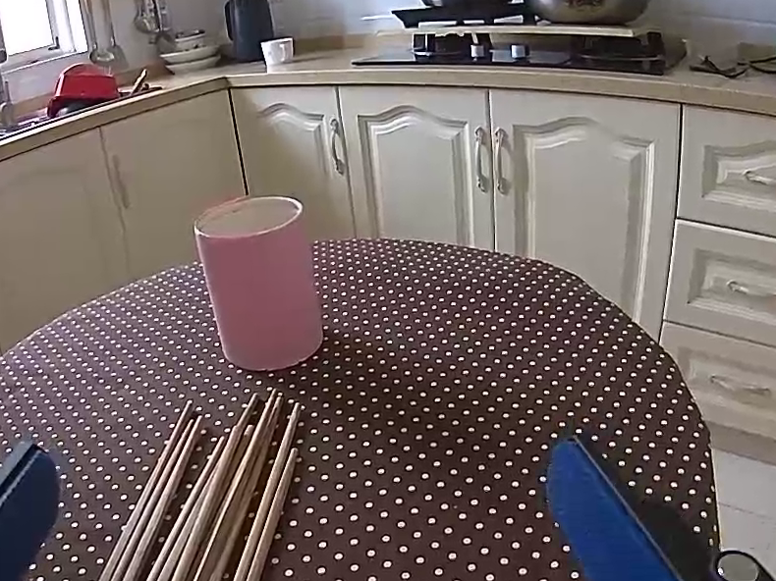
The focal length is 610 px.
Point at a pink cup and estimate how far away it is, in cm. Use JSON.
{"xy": [252, 246], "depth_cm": 40.6}
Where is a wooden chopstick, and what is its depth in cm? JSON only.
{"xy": [275, 502], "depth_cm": 32.1}
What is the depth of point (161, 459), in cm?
36.7
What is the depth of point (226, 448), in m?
0.36
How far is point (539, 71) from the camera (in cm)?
110.3
